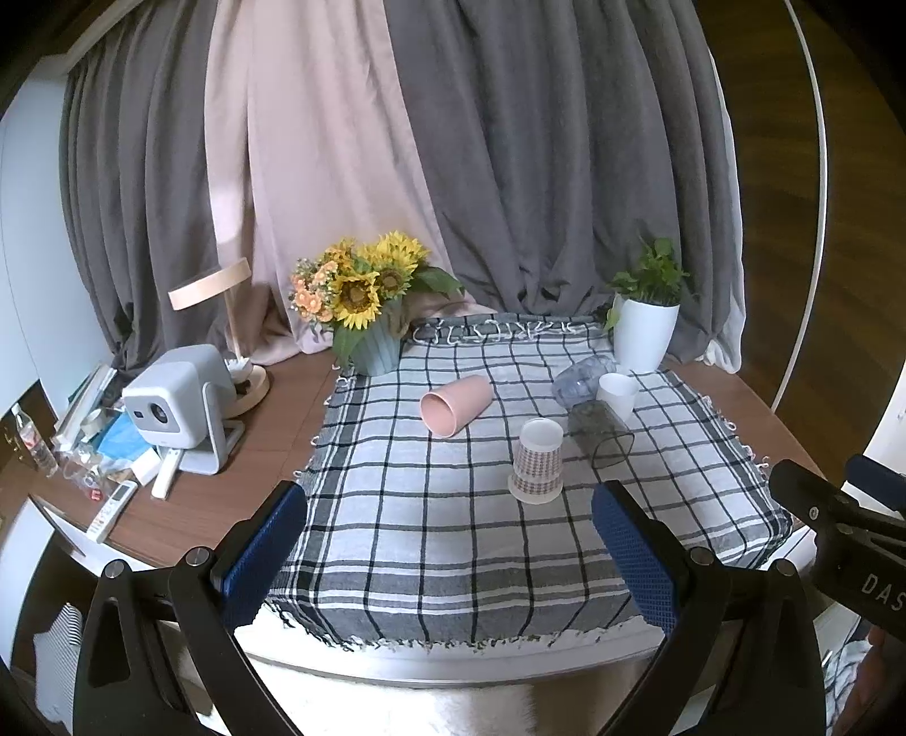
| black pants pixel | black pants not found |
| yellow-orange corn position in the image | not found |
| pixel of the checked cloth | (442,544) |
